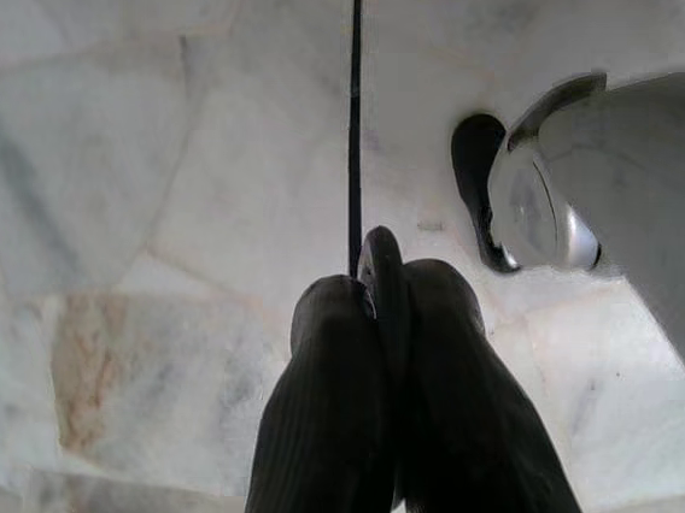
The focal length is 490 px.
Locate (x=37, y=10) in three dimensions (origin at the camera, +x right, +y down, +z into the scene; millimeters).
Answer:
(-395, -320, 635)

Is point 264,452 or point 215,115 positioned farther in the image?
point 215,115

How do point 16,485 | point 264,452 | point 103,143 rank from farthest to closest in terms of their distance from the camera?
1. point 16,485
2. point 103,143
3. point 264,452

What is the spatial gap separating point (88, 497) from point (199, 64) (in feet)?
2.404

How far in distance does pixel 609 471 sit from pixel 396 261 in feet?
2.444

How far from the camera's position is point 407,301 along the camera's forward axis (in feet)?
0.239

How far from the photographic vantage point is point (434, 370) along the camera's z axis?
0.206 ft

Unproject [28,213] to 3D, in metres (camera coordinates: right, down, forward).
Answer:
(-0.460, -0.063, 0.711)

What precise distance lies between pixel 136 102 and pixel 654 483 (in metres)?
0.868

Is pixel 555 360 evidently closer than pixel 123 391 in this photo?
Yes

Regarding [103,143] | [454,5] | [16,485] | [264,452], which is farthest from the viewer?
[16,485]

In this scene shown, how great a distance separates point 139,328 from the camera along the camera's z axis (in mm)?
725

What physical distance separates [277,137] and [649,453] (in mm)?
650

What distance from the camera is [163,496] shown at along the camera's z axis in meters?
0.793

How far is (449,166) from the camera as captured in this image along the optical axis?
1.971 feet

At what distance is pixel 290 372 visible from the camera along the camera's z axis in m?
0.070

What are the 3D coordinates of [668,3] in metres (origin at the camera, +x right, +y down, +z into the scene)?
(0.360, -0.280, 0.538)

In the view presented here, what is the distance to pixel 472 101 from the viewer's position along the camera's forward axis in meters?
0.582

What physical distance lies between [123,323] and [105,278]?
7.2 centimetres

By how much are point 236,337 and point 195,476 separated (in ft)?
0.846

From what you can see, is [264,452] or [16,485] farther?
[16,485]

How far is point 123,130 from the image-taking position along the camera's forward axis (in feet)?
2.148

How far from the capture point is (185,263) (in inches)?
27.02
